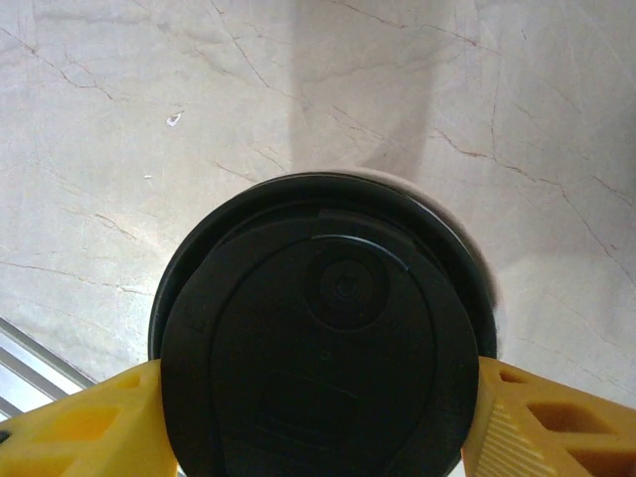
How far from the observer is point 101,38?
21.1 cm

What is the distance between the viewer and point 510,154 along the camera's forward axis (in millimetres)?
197

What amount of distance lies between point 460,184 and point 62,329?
24.7cm

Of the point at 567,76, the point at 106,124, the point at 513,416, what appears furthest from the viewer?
the point at 106,124

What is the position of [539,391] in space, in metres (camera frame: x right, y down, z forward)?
(0.043, 0.029, 0.073)

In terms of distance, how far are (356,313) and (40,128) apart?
0.23 meters

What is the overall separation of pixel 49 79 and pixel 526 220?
27.0cm

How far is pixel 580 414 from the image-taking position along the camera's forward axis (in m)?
0.07

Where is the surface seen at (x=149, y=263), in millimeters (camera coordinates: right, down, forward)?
(-95, 14, 225)

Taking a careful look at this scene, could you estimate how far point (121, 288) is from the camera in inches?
9.01

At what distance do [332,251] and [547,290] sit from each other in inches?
6.69

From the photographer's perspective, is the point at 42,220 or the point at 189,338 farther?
the point at 42,220

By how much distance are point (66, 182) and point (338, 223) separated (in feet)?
0.68

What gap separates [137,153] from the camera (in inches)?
8.55

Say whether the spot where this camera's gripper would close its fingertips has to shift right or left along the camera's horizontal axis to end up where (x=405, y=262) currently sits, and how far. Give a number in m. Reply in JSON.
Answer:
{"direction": "right", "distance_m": 0.018}

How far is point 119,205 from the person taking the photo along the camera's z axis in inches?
8.75

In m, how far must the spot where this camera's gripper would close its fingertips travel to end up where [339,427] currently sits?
0.01

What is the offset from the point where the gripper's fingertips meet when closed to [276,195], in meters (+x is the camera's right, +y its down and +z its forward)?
(-0.011, -0.046, 0.004)

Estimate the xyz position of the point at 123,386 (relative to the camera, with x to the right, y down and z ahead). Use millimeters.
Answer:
(-39, 30, 80)

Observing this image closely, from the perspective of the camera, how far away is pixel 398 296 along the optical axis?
3.28 inches

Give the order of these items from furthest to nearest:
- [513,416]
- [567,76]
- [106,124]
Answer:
[106,124] → [567,76] → [513,416]

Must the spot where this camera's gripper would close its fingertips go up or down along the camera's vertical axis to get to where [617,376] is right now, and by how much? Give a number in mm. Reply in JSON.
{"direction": "down", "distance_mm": 37}

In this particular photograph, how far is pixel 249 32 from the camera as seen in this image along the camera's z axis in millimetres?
202

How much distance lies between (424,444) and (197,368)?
2.06 inches

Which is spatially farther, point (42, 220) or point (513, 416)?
point (42, 220)

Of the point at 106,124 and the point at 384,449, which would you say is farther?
the point at 106,124

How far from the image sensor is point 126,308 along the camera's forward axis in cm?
23.0
